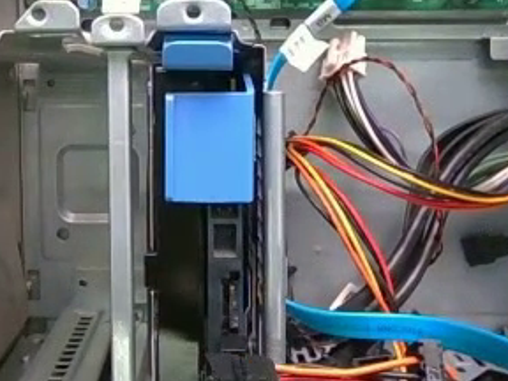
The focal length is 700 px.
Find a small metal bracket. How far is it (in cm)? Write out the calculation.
Location: (48, 16)
Endpoints: (20, 16), (78, 16)
Apparent span = 78 - 20 = 58 px
Real span ~ 1.4 cm
Distance from the camera = focal length * real span / apparent span = 700 * 1.4 / 58 = 16.9 cm
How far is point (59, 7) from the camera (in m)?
0.161
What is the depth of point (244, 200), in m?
0.165
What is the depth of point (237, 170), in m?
0.164
